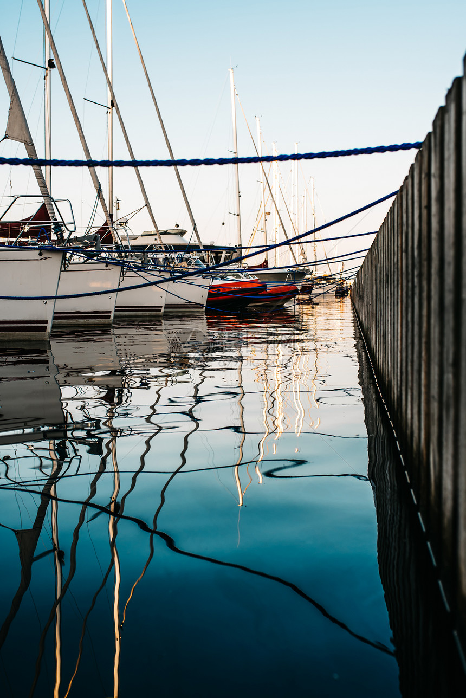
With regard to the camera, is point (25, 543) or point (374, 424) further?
point (374, 424)

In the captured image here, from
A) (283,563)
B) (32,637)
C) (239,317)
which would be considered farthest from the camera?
(239,317)

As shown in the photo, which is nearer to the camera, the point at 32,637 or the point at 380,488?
the point at 32,637

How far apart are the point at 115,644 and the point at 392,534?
1491mm

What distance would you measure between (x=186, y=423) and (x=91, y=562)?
9.45 ft

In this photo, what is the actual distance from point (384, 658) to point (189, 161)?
4.26 meters

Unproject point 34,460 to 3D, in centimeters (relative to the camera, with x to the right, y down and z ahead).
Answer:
(-147, 83, 429)

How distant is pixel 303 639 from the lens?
202cm

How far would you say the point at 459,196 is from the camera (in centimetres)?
193

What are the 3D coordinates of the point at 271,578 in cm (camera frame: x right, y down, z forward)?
(16, 98, 246)

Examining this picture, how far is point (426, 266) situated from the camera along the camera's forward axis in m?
2.82

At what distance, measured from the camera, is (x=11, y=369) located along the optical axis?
9781 mm

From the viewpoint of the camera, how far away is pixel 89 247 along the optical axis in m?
15.0

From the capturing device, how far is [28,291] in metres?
14.4

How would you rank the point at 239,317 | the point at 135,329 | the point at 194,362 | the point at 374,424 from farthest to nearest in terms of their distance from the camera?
1. the point at 239,317
2. the point at 135,329
3. the point at 194,362
4. the point at 374,424

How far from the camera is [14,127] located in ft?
42.3

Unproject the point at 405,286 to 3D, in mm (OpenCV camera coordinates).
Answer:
(1177, -427, 3945)

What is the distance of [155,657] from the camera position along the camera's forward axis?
1947 mm

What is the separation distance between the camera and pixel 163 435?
5.01 metres

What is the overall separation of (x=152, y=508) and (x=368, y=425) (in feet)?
8.50

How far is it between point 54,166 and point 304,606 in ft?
14.8

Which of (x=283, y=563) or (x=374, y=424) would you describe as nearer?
(x=283, y=563)

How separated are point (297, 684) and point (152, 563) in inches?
39.5
